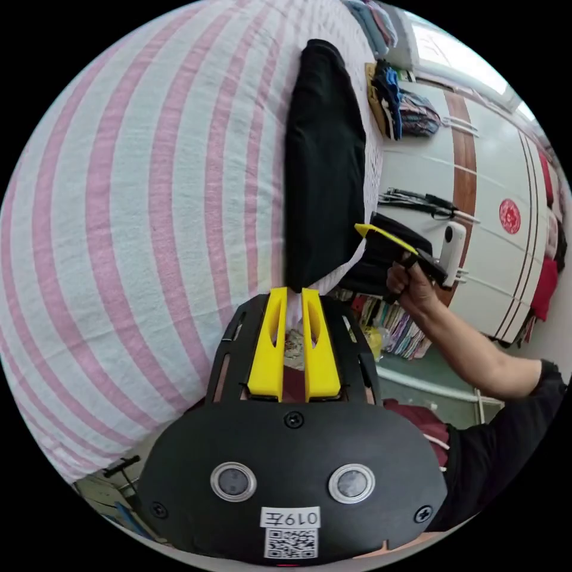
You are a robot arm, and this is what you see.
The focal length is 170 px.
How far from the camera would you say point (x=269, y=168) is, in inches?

5.5 inches

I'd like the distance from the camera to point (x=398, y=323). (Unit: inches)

67.0 inches

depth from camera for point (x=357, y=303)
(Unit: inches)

79.8 inches

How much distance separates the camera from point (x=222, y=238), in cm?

12.8 centimeters

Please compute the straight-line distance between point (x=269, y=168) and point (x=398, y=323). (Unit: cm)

211.1 centimeters

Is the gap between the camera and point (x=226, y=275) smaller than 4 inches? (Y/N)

N

